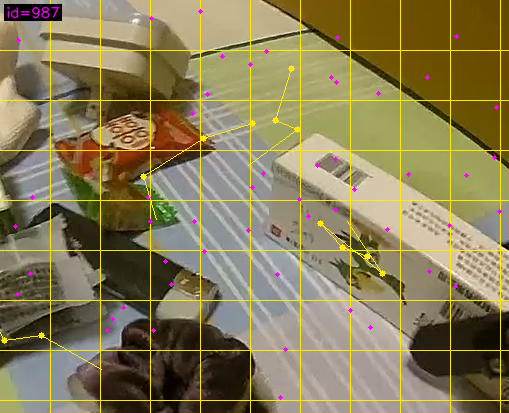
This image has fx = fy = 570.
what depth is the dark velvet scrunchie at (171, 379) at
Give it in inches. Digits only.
5.8
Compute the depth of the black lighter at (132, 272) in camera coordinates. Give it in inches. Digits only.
8.0
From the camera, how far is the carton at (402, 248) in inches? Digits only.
7.5
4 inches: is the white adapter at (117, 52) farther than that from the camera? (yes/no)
yes
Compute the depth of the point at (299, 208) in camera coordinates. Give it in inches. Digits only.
8.4
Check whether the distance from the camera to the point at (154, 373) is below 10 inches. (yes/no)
yes
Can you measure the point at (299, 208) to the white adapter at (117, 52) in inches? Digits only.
4.3
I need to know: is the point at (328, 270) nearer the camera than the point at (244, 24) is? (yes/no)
yes
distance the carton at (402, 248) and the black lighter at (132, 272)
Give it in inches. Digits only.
3.7
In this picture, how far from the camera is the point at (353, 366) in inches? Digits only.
7.7
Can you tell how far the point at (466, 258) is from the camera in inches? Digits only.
7.2
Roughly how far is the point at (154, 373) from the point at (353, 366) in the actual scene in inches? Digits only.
3.2
